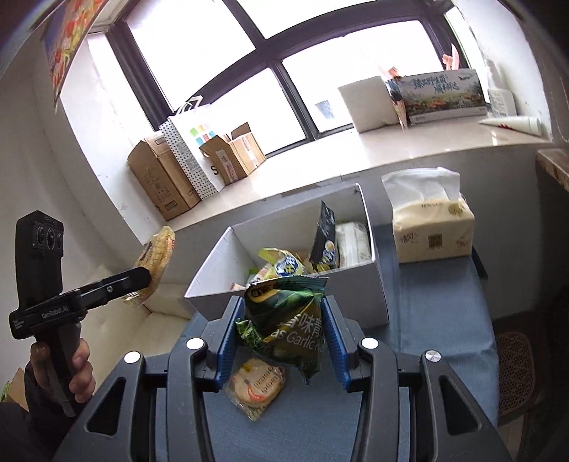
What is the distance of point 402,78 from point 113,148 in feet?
3.976

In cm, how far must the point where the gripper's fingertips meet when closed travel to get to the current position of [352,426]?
18.8

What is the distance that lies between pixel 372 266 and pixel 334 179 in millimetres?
259

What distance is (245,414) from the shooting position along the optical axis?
0.779 feet

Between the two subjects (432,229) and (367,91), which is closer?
(432,229)

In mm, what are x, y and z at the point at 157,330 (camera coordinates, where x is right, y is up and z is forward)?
(-663, -455, 985)

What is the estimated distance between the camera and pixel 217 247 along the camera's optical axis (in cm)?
42.7

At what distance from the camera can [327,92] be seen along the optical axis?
2.455 feet

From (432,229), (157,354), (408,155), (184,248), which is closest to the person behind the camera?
(432,229)

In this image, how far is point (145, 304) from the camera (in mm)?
1189

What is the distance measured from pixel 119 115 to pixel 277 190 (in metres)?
1.051

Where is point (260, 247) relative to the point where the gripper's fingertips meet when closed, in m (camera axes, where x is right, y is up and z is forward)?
(-0.046, 0.035, 0.360)

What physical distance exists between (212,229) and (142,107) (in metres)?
1.048

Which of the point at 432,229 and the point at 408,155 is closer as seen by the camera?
the point at 432,229

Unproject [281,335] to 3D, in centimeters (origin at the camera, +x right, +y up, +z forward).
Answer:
(0.1, -4.2, 9.7)

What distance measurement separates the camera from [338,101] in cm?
76.4

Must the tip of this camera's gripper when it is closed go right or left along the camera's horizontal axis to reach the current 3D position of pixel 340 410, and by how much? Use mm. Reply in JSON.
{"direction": "right", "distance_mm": 69}

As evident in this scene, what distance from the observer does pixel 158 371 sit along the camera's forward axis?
0.065m

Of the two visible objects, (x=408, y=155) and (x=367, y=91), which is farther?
(x=367, y=91)

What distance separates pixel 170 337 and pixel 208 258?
2.491 ft

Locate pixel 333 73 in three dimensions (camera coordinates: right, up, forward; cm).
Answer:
(22.1, 72.1, 68.2)

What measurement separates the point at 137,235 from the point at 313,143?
89.1 cm

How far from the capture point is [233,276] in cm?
44.8

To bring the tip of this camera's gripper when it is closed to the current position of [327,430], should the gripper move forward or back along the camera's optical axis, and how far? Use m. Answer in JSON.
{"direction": "forward", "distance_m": 0.052}

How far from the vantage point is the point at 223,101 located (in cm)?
89.6

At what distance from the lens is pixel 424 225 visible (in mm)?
265

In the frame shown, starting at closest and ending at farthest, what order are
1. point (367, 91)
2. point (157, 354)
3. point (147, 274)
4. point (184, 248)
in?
point (147, 274)
point (367, 91)
point (184, 248)
point (157, 354)
